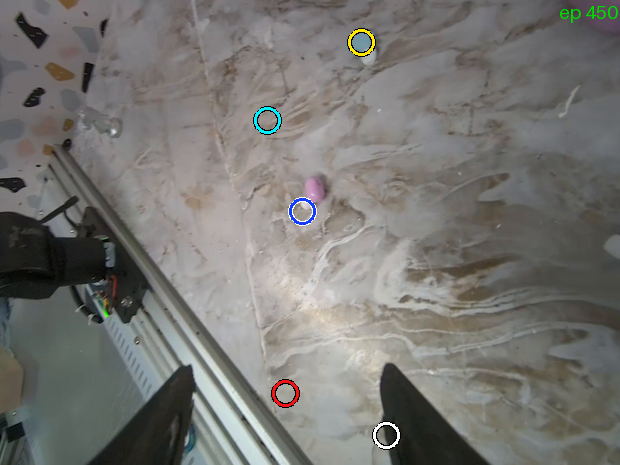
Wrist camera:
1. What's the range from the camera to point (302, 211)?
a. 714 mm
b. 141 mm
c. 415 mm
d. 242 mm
d
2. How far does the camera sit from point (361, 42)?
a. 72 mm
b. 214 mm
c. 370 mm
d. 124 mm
b
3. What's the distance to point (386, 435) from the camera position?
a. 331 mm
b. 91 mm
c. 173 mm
b
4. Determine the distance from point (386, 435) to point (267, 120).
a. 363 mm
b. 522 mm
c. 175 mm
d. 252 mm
d
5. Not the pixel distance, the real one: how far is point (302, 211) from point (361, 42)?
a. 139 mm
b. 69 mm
a
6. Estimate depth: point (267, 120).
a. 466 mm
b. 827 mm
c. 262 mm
c
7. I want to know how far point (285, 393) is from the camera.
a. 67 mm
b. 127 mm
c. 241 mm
c
